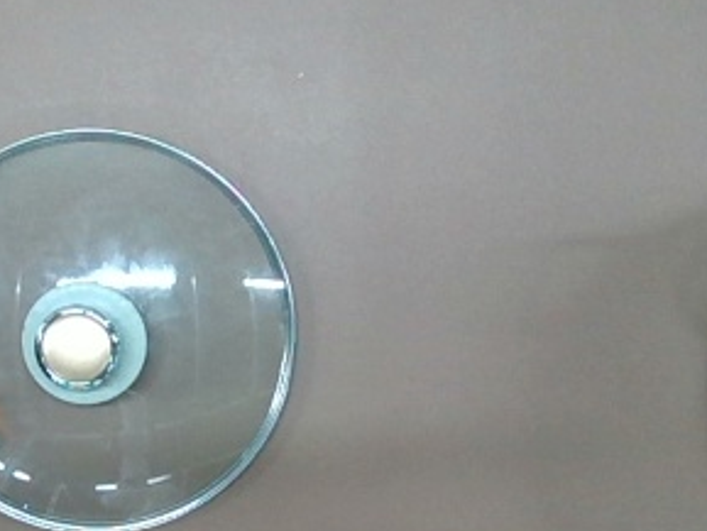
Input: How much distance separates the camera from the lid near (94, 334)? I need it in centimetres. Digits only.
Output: 49.4
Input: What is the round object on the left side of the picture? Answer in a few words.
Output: A glass lid
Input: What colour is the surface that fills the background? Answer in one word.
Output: Grey
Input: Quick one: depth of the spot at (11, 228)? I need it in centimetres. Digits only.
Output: 54.0
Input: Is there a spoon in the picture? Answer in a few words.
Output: No, there isn't one.
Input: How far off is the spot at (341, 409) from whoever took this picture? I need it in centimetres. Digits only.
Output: 56.8
